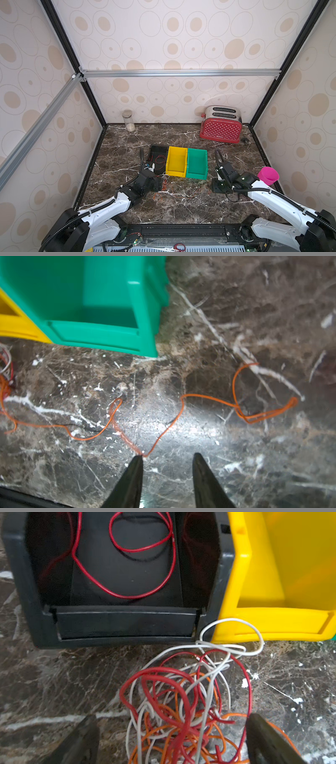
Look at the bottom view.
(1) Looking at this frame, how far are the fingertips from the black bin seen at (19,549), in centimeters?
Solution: It measures 10.8 cm.
